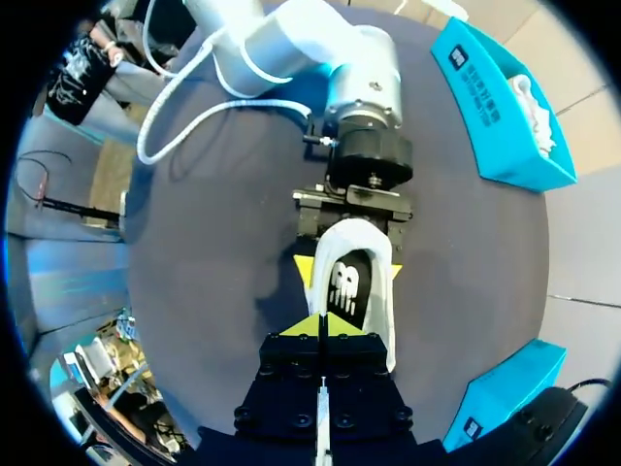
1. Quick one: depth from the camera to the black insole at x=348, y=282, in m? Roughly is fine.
0.22
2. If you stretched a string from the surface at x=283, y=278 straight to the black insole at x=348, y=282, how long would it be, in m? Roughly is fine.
0.09
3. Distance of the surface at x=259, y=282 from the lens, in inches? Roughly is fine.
10
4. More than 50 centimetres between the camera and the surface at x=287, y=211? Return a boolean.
False
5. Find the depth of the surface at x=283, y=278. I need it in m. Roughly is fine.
0.25
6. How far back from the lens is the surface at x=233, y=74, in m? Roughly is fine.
0.18
